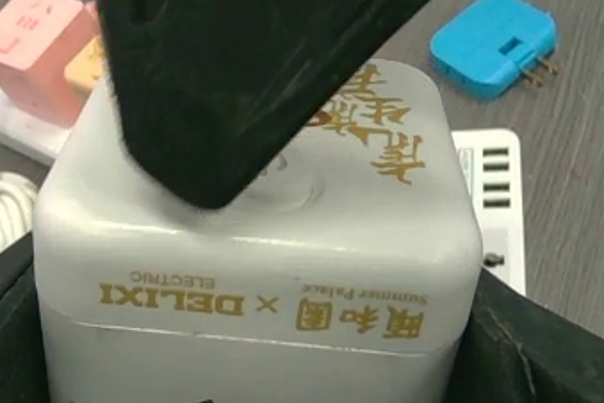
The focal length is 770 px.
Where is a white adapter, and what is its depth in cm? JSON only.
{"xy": [255, 321], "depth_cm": 9.3}
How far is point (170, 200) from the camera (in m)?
0.093
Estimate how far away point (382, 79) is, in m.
0.126
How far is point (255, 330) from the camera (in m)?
0.093
